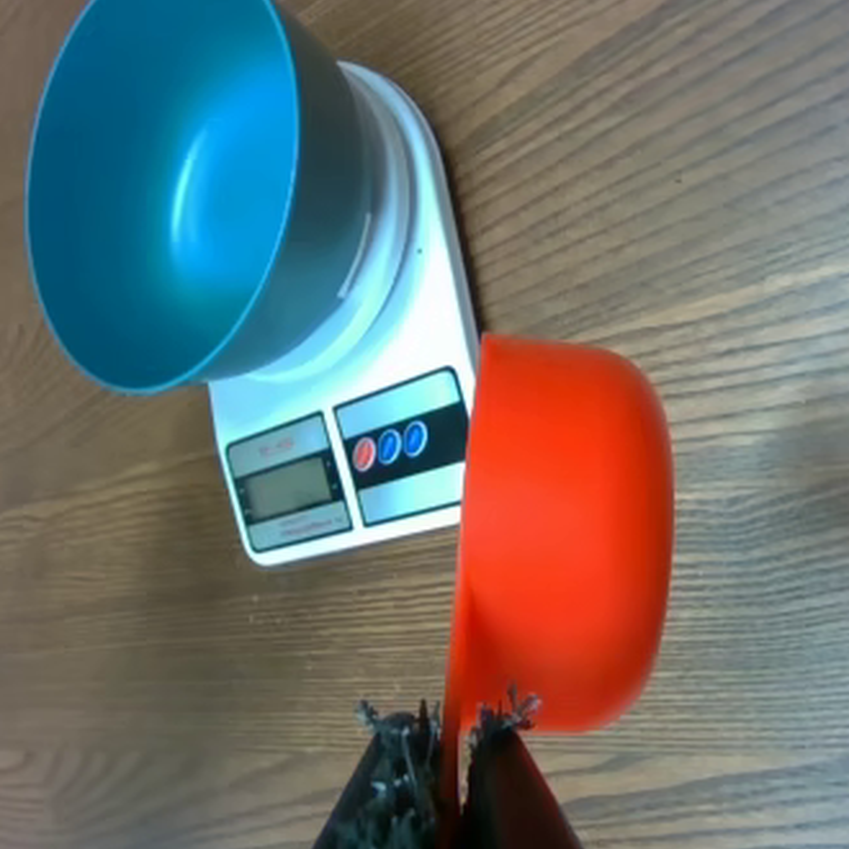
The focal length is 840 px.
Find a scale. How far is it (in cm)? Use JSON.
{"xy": [340, 428], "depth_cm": 37.2}
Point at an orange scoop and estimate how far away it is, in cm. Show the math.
Location: (569, 500)
Opposite edges: (459, 567), (667, 587)
Size in the image = sqrt((667 - 459)**2 + (587 - 567)**2) = 209 px
Actual size ~ 2.8 cm
Depth = focal length * actual size / size in the image = 840 * 2.8 / 209 = 11.3 cm
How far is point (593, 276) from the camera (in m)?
0.328
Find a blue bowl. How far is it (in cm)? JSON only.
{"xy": [199, 150], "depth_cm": 38.6}
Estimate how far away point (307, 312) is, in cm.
31.8
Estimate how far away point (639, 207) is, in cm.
31.8
